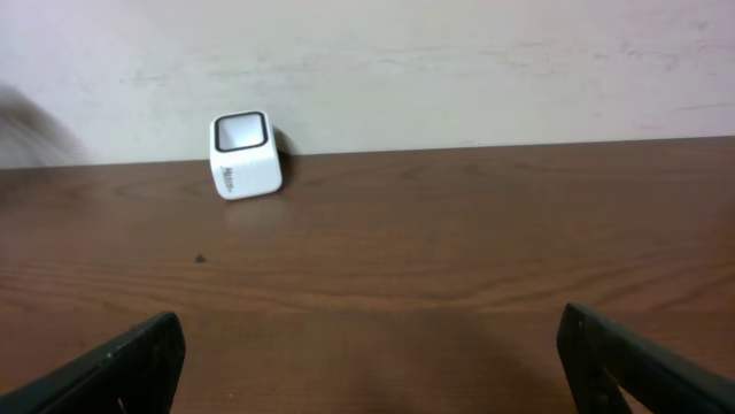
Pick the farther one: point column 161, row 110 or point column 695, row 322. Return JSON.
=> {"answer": "point column 161, row 110"}
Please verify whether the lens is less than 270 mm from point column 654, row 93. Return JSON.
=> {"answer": false}
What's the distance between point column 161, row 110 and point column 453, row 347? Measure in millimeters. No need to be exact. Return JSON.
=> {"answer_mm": 573}
